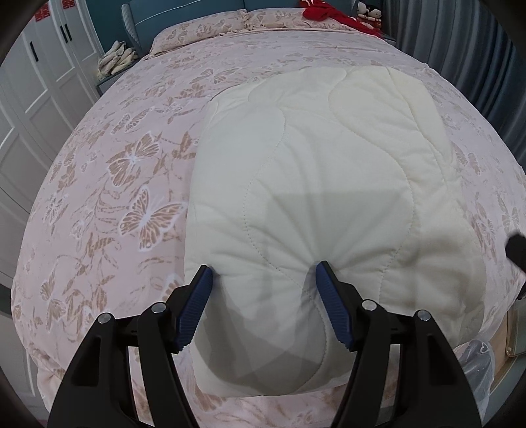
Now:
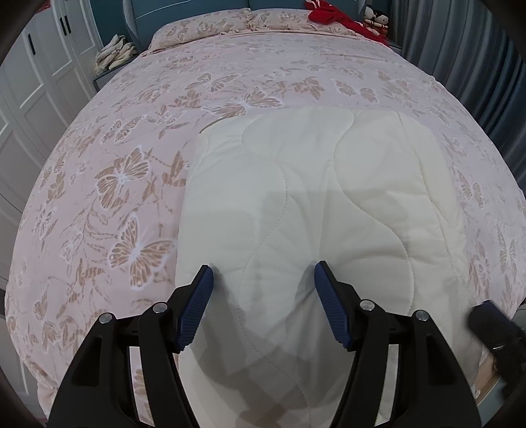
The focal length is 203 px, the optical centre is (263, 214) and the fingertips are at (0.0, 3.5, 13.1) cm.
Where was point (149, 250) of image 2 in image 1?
[159, 214]
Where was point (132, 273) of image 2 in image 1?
[142, 237]
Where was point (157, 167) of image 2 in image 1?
[167, 146]
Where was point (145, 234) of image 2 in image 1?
[155, 201]
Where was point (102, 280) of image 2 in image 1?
[112, 248]
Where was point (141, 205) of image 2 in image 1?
[152, 178]
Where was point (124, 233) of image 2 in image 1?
[135, 204]
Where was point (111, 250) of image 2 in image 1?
[122, 219]
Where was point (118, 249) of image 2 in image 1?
[129, 217]
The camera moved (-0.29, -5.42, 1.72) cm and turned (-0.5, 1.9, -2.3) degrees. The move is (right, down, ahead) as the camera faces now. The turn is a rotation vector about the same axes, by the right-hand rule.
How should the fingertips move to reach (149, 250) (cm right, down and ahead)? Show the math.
In image 1: (159, 214)
Lens distortion: too large to triangulate
Depth: about 22.6 cm
Right of the camera: about -14.5 cm
Down from the camera: about 4.7 cm
From the fingertips = (right, down, depth) - fingertips = (-14.5, 4.7, 22.6) - (0.0, 3.5, 13.1) = (-14.5, 1.2, 9.5) cm
Between the fingers? no
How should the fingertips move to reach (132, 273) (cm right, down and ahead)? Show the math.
In image 1: (142, 237)
Lens distortion: too large to triangulate
Depth: about 21.1 cm
Right of the camera: about -16.5 cm
Down from the camera: about 7.6 cm
From the fingertips = (right, down, depth) - fingertips = (-16.5, 7.6, 21.1) - (0.0, 3.5, 13.1) = (-16.5, 4.1, 8.0) cm
Between the fingers? no
